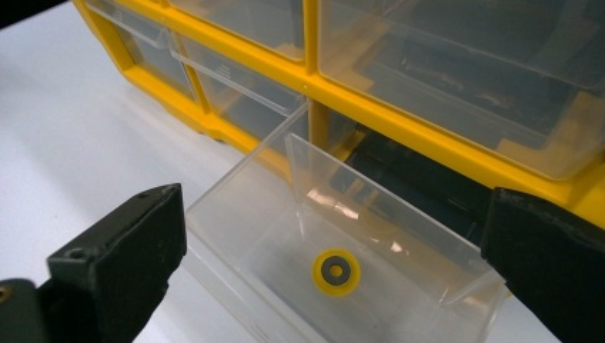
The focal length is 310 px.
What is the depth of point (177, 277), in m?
0.221
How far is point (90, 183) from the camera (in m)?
0.273
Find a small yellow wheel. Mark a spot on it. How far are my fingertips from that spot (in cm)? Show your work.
Where the fingertips would meet: at (326, 189), depth ≈ 11.2 cm
Small yellow wheel: at (337, 272), depth ≈ 19.1 cm
Forward = object depth - fingertip depth = 19.1 - 11.2 = 7.9 cm
Right of the fingertips ≈ 1.3 cm
Down from the fingertips ≈ 5.6 cm
Straight-line distance = √(forward² + right² + down²) = √(7.9² + 1.3² + 5.6²) = 9.8 cm
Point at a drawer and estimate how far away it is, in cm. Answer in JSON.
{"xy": [492, 70], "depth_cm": 10.4}
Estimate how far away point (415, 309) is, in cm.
20.1
